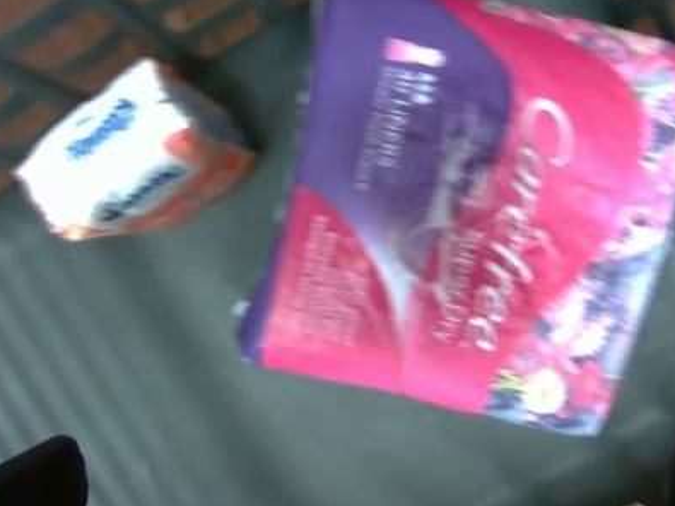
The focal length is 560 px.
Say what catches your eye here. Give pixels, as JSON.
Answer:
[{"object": "grey basket", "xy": [74, 426]}]

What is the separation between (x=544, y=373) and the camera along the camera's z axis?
174 millimetres

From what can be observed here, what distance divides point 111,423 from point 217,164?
140 millimetres

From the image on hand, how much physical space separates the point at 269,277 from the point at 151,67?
0.071m

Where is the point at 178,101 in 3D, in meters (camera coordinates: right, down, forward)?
(-0.044, -0.042, 0.160)

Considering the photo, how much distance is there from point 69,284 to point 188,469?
0.319ft

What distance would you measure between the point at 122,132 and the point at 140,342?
0.388 feet

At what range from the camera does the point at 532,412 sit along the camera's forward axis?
177mm

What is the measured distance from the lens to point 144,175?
0.524 feet

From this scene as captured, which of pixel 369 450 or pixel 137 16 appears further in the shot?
pixel 369 450

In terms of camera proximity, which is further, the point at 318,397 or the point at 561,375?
the point at 318,397

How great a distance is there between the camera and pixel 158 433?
249 mm

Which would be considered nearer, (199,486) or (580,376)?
(580,376)

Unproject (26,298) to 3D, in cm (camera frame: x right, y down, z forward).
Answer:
(-13.6, 2.0, 24.9)

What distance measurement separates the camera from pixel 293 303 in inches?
7.14

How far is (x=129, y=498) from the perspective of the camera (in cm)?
25.4

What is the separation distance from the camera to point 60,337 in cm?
24.9

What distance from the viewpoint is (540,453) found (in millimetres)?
230
